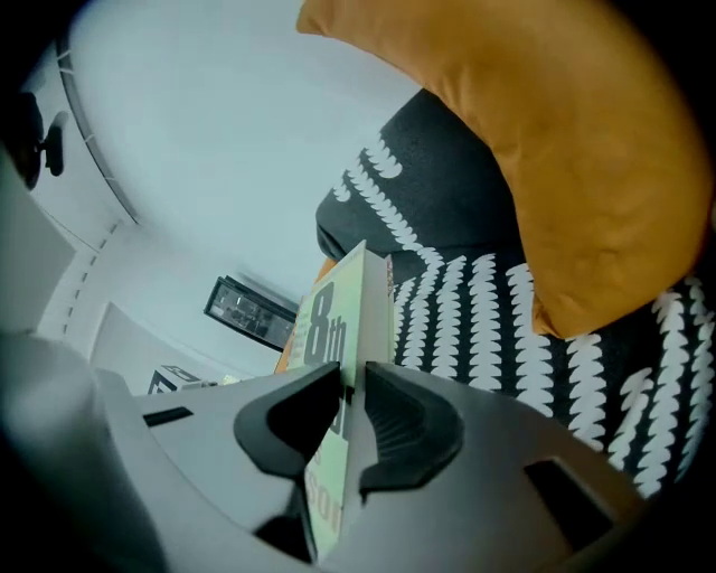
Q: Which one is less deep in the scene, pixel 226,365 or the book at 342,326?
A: book at 342,326
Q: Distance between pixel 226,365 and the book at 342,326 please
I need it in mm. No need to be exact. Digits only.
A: 2358
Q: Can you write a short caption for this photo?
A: A wrist camera's tilted view of a gripper at a book, beside a mustard-coloured cushion and a black-and-white patterned fabric.
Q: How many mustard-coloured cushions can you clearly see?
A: One mustard-coloured cushion is clearly visible.
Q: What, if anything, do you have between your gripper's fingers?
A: A thick book with a pale green cover is between the fingers.
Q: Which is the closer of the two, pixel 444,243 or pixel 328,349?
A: pixel 328,349
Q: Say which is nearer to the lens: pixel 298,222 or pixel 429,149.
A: pixel 429,149
